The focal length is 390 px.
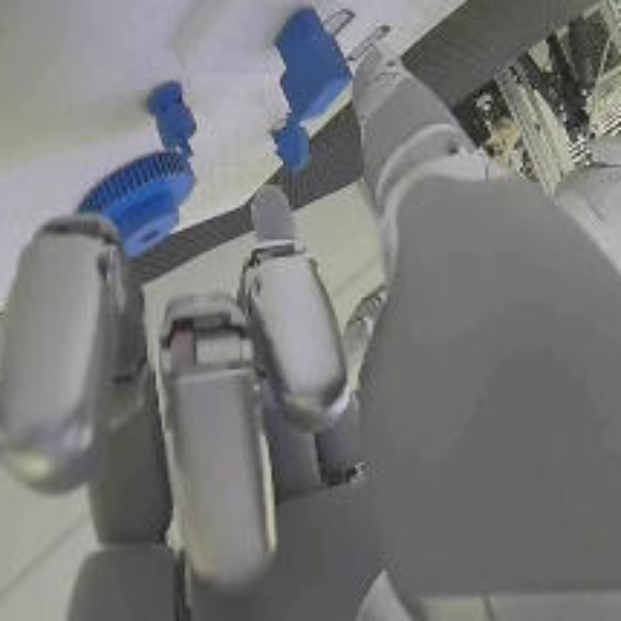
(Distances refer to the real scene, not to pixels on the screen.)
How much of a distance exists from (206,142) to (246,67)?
2.53 inches

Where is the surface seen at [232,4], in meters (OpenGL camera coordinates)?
(-0.026, 0.071, -0.101)

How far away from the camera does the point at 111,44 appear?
0.094 m

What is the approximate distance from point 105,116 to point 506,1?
29.9cm

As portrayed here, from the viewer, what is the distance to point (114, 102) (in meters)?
0.118

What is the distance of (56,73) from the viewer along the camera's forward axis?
9.0cm

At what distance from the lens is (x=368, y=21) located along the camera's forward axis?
0.501 feet

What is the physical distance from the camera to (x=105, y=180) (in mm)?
159

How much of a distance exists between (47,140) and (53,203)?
41 mm

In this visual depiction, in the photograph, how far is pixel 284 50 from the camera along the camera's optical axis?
0.127 metres

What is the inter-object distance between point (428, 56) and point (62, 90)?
0.908 feet

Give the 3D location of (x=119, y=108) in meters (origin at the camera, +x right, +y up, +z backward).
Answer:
(-0.069, 0.054, -0.123)

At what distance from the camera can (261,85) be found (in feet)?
0.568

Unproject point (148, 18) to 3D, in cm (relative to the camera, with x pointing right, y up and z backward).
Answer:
(-4.8, 6.3, -9.4)

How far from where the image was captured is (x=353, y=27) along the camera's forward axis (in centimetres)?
15.1

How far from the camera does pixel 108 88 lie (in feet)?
0.361
